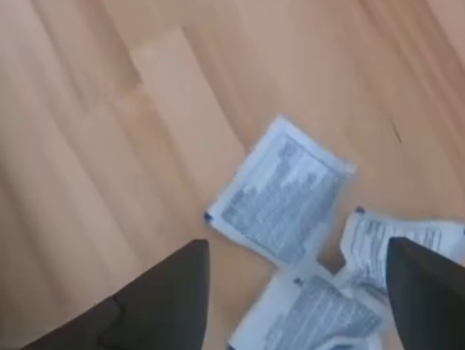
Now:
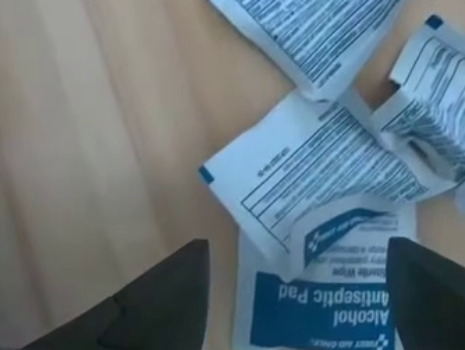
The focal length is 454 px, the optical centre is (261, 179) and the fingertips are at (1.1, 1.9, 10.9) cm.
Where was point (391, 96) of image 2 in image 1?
[345, 262]
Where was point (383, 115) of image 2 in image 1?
[342, 275]
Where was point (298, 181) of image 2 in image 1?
[292, 337]
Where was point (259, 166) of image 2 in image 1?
[265, 332]
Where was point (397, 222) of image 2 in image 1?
[368, 346]
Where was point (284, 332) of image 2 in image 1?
out of view
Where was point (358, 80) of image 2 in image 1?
[319, 256]
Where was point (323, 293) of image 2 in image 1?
out of view
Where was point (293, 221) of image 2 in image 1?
out of view
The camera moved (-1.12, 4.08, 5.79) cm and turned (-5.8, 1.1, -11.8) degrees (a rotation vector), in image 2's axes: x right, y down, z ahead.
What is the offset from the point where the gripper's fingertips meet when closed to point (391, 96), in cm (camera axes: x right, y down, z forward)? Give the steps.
Same point in image 1: (345, 262)
Lens distortion: small
With the camera's turn undone = (345, 262) rotated by (5.8, -1.1, 11.8) degrees = (321, 230)
Parallax in y = 230 − 96 = 134 px
Pixels from centre = 230 − 179 = 51 px
Depth = (focal length × move down − pixels from centre × move ahead) / parallax = (454 × 4.08 − 51 × 5.79) / 134 = (1852.32 − 295.29) / 134 = 1557.03 / 134 = 11.6 cm
Right of the camera = (x − centre x) × depth / focal length = (391 − 261) × 11.6 / 454 = 3.3 cm
Down from the camera = (y − centre y) × depth / focal length = (96 − 179) × 11.6 / 454 = -2.1 cm
Offset = (right, down, depth) − fingertips = (3.3, -2.1, 11.6) − (1.1, 1.9, 10.9) = (2.2, -4.0, 0.7) cm
Between the fingers? no
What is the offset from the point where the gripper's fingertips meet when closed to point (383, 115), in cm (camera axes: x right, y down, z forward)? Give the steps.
Same point in image 1: (342, 275)
Lens distortion: small
With the camera's turn undone = (342, 275) rotated by (5.8, -1.1, 11.8) degrees = (316, 241)
Parallax in y = 241 − 115 = 126 px
Pixels from centre = 241 − 179 = 62 px
Depth = (focal length × move down − pixels from centre × move ahead) / parallax = (454 × 4.08 − 62 × 5.79) / 126 = (1852.32 − 358.98) / 126 = 1493.34 / 126 = 11.9 cm
Right of the camera = (x − centre x) × depth / focal length = (383 − 261) × 11.9 / 454 = 3.2 cm
Down from the camera = (y − centre y) × depth / focal length = (115 − 179) × 11.9 / 454 = -1.7 cm
Offset = (right, down, depth) − fingertips = (3.2, -1.7, 11.9) − (1.1, 1.9, 10.9) = (2.1, -3.6, 1.0) cm
Between the fingers? no
